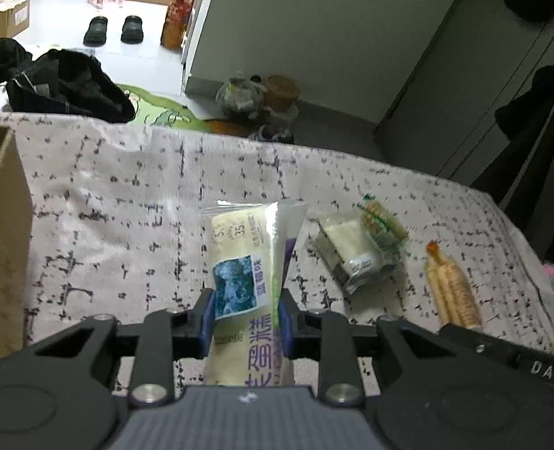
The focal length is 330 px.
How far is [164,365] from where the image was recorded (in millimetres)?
69

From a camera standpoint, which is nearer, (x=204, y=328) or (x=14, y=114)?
(x=204, y=328)

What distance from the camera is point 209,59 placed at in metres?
1.13

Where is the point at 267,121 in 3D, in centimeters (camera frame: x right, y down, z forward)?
(-3.1, -38.0, 118.5)

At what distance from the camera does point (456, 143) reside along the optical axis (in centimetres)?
109.8

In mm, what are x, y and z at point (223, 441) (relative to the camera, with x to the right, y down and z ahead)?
(-8, 37, 47)

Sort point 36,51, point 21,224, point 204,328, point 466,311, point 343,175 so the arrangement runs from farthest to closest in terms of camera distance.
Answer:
1. point 36,51
2. point 343,175
3. point 466,311
4. point 21,224
5. point 204,328

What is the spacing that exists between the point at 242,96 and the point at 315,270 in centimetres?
95.9

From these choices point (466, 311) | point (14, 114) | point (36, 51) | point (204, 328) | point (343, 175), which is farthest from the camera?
point (36, 51)

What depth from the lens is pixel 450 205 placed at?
431 mm

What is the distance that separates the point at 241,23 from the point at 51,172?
1044 millimetres

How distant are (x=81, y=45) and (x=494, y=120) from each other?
1754 mm

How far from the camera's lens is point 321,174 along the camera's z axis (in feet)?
1.19

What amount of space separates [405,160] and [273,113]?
61.3 centimetres

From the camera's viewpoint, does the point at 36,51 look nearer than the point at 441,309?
No

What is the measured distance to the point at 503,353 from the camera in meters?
0.13

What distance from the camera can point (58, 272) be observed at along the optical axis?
195 mm

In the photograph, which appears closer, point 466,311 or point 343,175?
point 466,311

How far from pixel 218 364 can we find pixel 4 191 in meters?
0.15

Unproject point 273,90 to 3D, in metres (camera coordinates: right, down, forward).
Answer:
(-0.007, -0.496, 1.156)

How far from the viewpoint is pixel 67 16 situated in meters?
1.35

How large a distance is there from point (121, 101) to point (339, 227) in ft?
2.87

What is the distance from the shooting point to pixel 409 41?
1173mm
